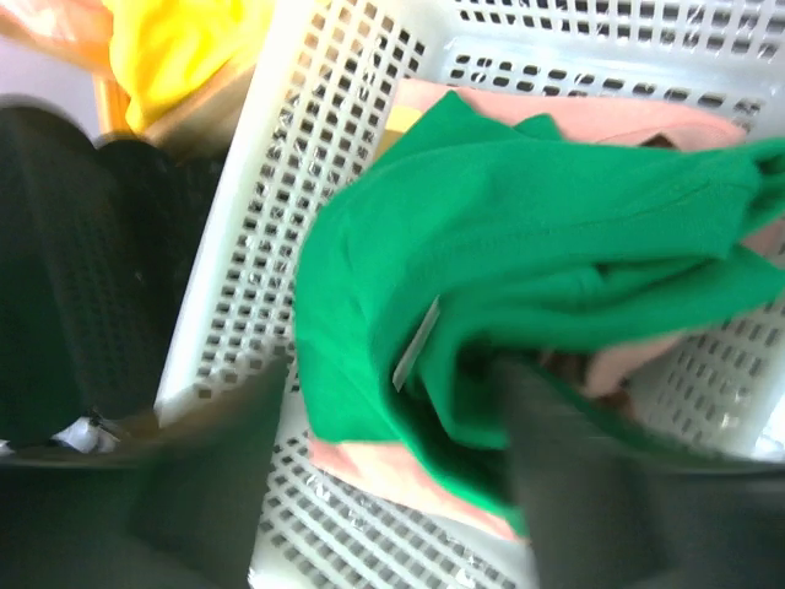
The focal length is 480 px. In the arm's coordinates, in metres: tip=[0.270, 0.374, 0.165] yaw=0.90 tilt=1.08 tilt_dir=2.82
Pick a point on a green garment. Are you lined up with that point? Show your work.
Green garment: pixel (548, 242)
Where the gripper would land if lowered vertically: (416, 361)
Gap right in the image ≈ 0.046 m
Gap up in the image ≈ 0.035 m
Image right, in the arm's axes = (cos(yaw), sin(yaw)) = (cos(0.90), sin(0.90)) = (0.622, 0.783)
Image up, in the arm's axes = (-sin(yaw), cos(yaw)) = (-0.783, 0.622)
Move = gap right × image right + gap up × image up = 0.046 × (0.622, 0.783) + 0.035 × (-0.783, 0.622) = (0.001, 0.058) m
Goal = tip + move = (0.270, 0.374) + (0.001, 0.058) = (0.271, 0.432) m
Distance to move = √(0.001² + 0.058²) = 0.058 m
Lined up (within 0.02 m)? 0.058 ≥ 0.02, so no
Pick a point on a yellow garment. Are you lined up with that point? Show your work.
Yellow garment: pixel (169, 43)
Where the gripper would land if lowered vertically: (416, 361)
Gap right in the image ≈ -0.222 m
Gap up in the image ≈ 0.222 m
Image right, in the arm's axes = (cos(yaw), sin(yaw)) = (cos(0.90), sin(0.90)) = (0.622, 0.783)
Image up, in the arm's axes = (-sin(yaw), cos(yaw)) = (-0.783, 0.622)
Move = gap right × image right + gap up × image up = -0.222 × (0.622, 0.783) + 0.222 × (-0.783, 0.622) = (-0.312, -0.036) m
Goal = tip + move = (0.270, 0.374) + (-0.312, -0.036) = (-0.042, 0.338) m
Distance to move = √((-0.312)² + (-0.036)²) = 0.314 m
Lined up (within 0.02 m)? 0.314 ≥ 0.02, so no
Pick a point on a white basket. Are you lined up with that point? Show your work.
White basket: pixel (334, 61)
Where the gripper would land if lowered vertically: (416, 361)
Gap right in the image ≈ -0.080 m
Gap up in the image ≈ 0.164 m
Image right, in the arm's axes = (cos(yaw), sin(yaw)) = (cos(0.90), sin(0.90)) = (0.622, 0.783)
Image up, in the arm's axes = (-sin(yaw), cos(yaw)) = (-0.783, 0.622)
Move = gap right × image right + gap up × image up = -0.080 × (0.622, 0.783) + 0.164 × (-0.783, 0.622) = (-0.178, 0.039) m
Goal = tip + move = (0.270, 0.374) + (-0.178, 0.039) = (0.092, 0.413) m
Distance to move = √((-0.178)² + 0.039²) = 0.182 m
Lined up (within 0.02 m)? 0.182 ≥ 0.02, so no
